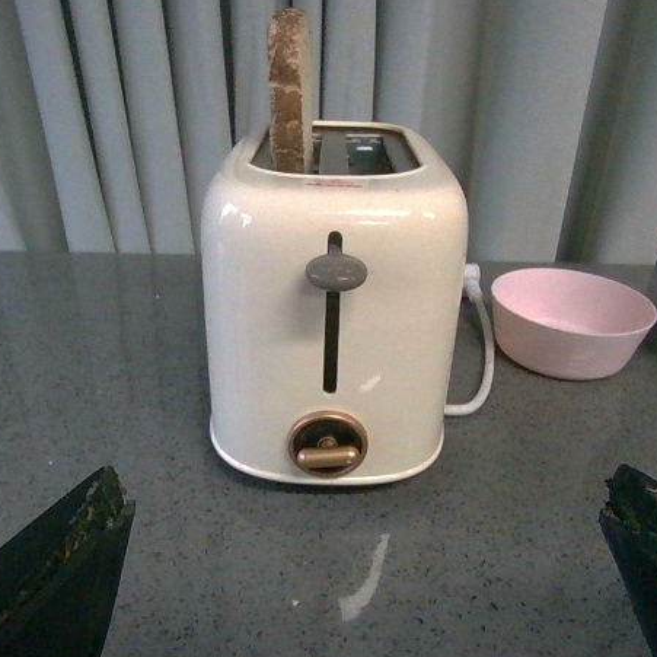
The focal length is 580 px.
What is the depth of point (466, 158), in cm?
59.7
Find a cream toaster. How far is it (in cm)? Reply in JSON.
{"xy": [335, 262], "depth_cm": 21.6}
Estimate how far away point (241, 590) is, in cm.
25.3
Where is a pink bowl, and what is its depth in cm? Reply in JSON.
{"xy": [552, 332], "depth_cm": 38.6}
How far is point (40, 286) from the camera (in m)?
0.534
